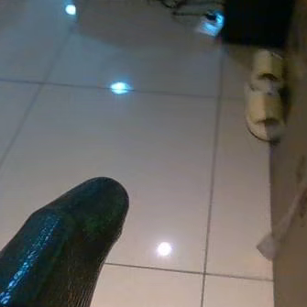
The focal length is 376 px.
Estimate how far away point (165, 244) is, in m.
0.835
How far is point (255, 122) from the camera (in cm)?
100.1
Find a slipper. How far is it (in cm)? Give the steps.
Location: (266, 104)
Endpoints: (265, 91), (265, 140)
Size in the image = 140 − 91 = 49 px
True size ≈ 13.6 cm
Distance from the camera = focal length × true size / size in the image = 376 × 13.6 / 49 = 104.4 cm
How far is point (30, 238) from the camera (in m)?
0.068
